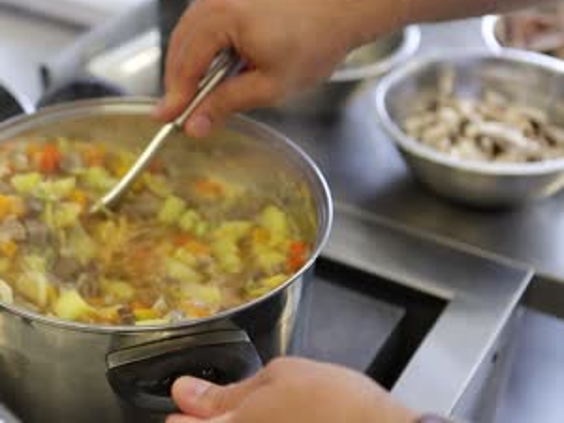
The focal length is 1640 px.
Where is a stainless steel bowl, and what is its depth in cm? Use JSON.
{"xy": [356, 74], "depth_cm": 124.2}
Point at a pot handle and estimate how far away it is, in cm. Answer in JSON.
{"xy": [175, 361], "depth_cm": 86.9}
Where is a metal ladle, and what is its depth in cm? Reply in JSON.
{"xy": [168, 128], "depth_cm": 102.7}
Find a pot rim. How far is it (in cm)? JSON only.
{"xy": [113, 108], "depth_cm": 104.9}
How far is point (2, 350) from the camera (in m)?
0.913
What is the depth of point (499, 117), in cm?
121.8
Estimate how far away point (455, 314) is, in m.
1.056
